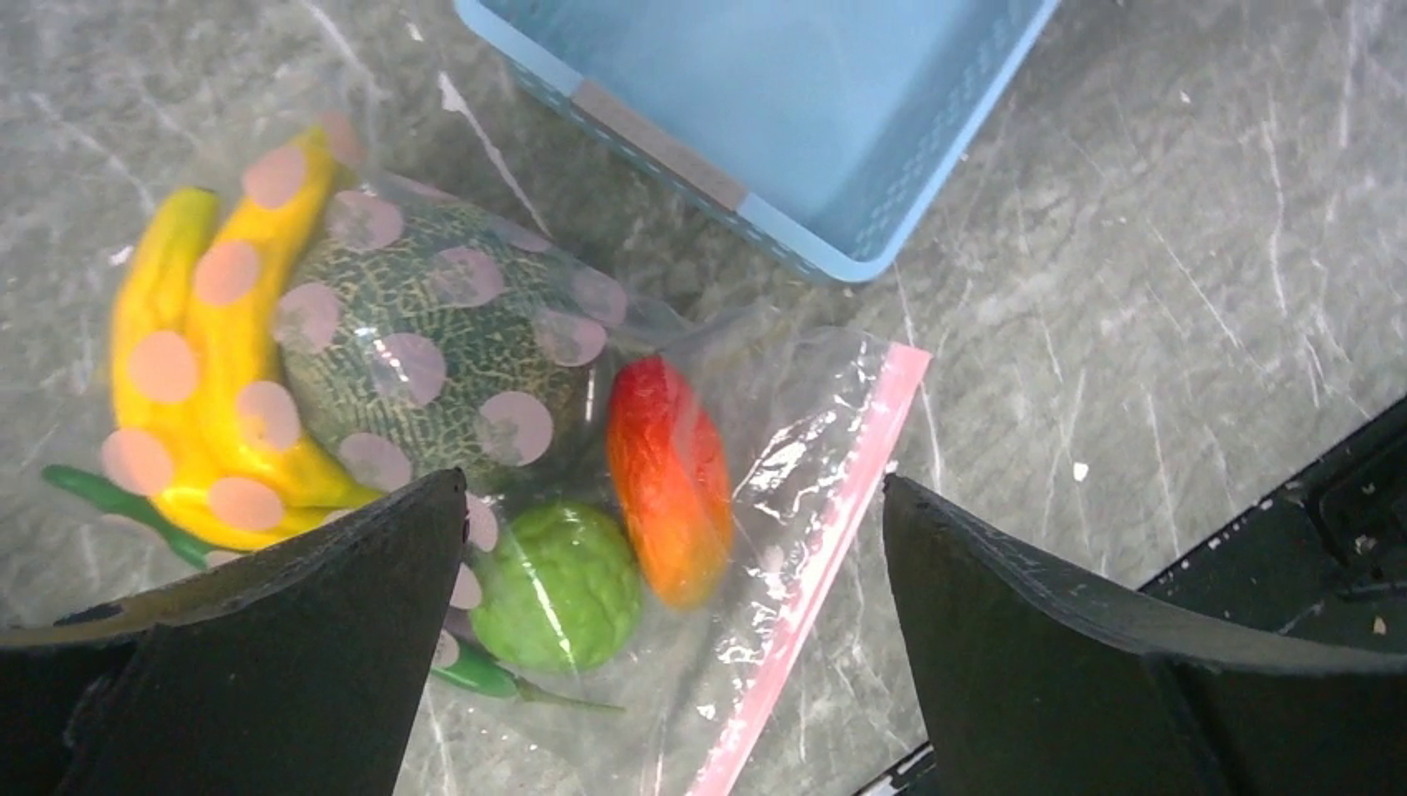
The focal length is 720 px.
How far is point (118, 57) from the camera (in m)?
0.350
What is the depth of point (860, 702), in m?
0.378
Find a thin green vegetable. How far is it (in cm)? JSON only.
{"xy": [102, 499], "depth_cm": 27.6}
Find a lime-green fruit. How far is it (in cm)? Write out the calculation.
Position in the image: (555, 581)
Edge pixels: (555, 674), (560, 501)
Size in the image = √((560 - 555)² + (674 - 501)²) = 173 px
Actual size ≈ 6.9 cm
Distance = focal length · actual size / size in the image = 720 · 6.9 / 173 = 28.7 cm
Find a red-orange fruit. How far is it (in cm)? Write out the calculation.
Position in the image: (669, 473)
Edge pixels: (637, 361), (706, 595)
Size in the image = √((706 - 637)² + (595 - 361)²) = 244 px
Actual size ≈ 10.7 cm
Distance = focal length · actual size / size in the image = 720 · 10.7 / 244 = 31.6 cm
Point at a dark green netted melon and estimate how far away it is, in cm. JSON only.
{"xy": [448, 332], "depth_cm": 24.5}
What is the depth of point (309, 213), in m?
0.254
